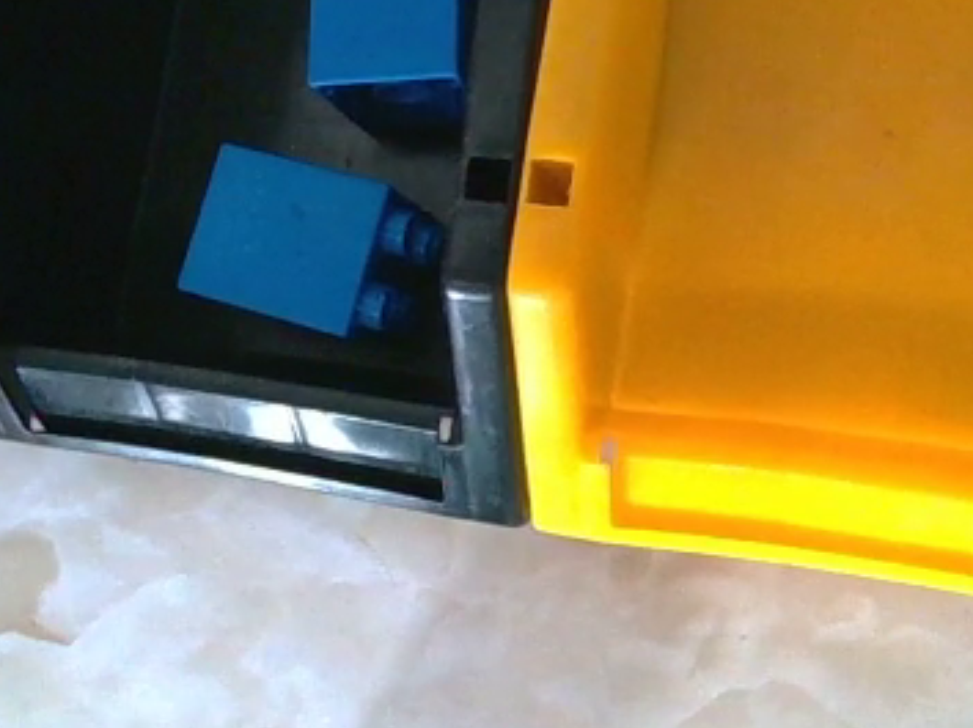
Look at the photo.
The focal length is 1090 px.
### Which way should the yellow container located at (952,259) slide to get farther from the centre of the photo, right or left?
right

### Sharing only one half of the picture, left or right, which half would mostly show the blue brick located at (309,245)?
left

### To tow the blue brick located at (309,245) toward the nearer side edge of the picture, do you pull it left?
yes

